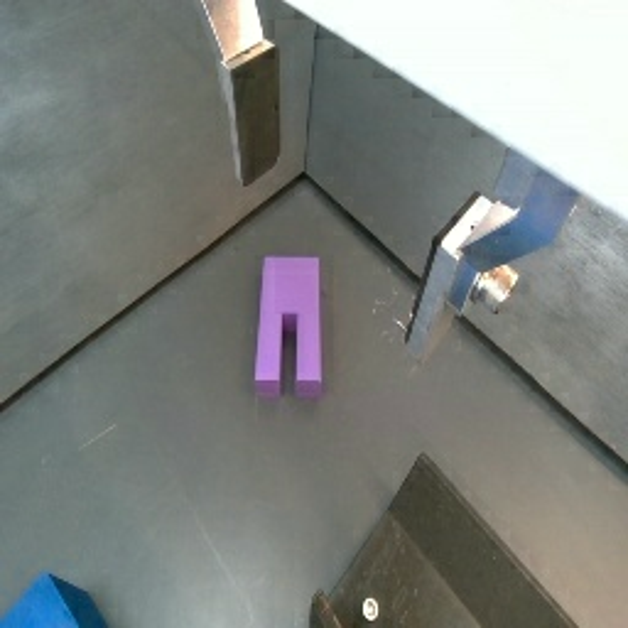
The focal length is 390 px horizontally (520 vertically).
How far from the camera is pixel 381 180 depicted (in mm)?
389

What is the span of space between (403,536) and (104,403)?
0.244 m

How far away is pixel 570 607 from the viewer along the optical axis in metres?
0.248

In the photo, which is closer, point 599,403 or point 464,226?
point 464,226

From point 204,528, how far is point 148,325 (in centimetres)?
15.1

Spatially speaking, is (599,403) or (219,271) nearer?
(599,403)

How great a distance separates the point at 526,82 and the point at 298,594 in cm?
25.3

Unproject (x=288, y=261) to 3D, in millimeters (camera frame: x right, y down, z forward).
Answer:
(-17, -39, 358)

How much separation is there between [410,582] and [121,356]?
0.869ft

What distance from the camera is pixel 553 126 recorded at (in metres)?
0.063

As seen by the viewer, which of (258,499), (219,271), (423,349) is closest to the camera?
(423,349)

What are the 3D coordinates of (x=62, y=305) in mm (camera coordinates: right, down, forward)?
(-206, -7, 321)

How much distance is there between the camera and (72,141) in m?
0.319

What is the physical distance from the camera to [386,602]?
242 mm

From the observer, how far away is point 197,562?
258mm

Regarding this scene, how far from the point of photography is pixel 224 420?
12.06 inches

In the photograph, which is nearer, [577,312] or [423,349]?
[423,349]

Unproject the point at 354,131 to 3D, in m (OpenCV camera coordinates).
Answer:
(0.051, -0.147, 0.406)

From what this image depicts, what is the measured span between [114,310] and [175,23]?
0.682ft

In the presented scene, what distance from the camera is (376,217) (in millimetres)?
390

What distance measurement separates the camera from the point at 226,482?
0.931 ft

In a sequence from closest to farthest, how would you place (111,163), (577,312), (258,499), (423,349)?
(423,349), (258,499), (577,312), (111,163)

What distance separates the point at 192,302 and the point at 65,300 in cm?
10.5
